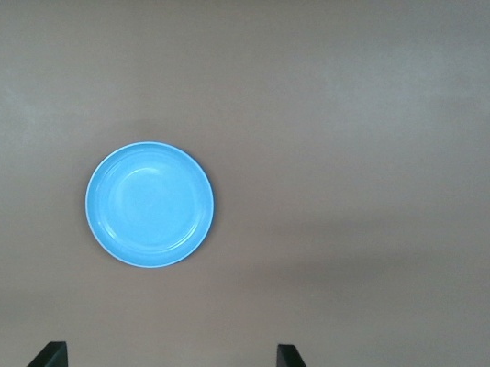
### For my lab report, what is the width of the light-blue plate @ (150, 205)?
Approximately 20.0 centimeters

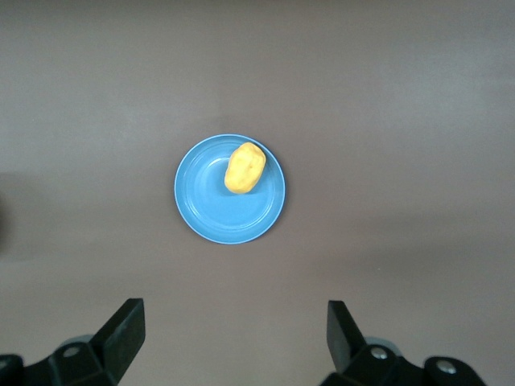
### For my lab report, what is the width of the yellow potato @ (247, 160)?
Approximately 5.9 centimeters

